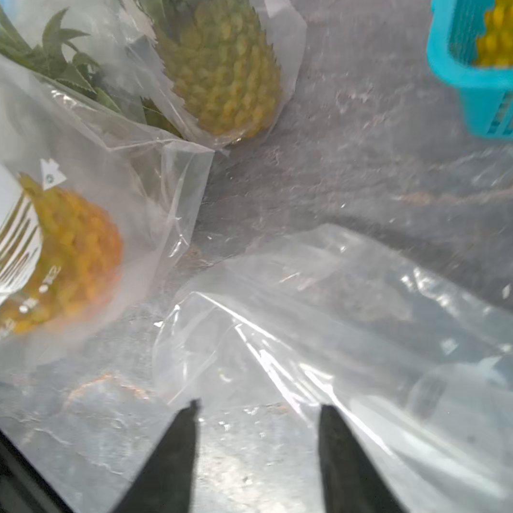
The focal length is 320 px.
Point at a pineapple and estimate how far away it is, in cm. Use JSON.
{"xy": [214, 49], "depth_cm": 28.3}
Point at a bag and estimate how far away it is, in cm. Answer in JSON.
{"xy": [508, 432], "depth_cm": 21.9}
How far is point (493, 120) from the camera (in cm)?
25.1
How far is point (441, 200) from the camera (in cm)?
28.4
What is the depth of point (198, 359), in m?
0.327
